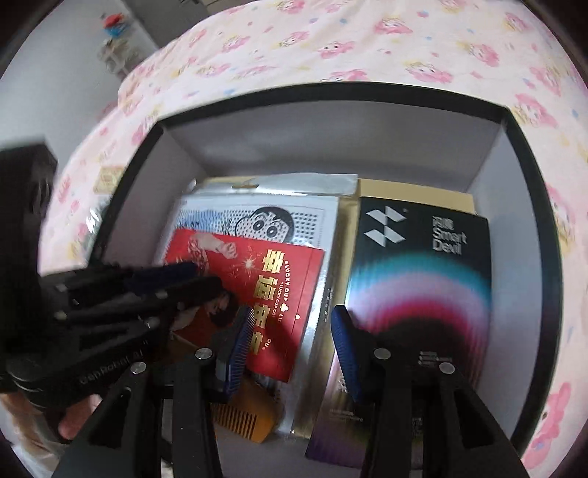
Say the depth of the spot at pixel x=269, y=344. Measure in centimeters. 13.5cm
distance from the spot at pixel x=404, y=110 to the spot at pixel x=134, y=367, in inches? 7.6in
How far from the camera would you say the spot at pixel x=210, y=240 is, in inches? 6.8in
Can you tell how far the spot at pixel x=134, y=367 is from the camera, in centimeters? 6.2cm
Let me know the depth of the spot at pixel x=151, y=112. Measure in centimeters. 34.4cm
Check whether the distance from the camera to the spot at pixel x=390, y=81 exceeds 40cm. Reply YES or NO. NO
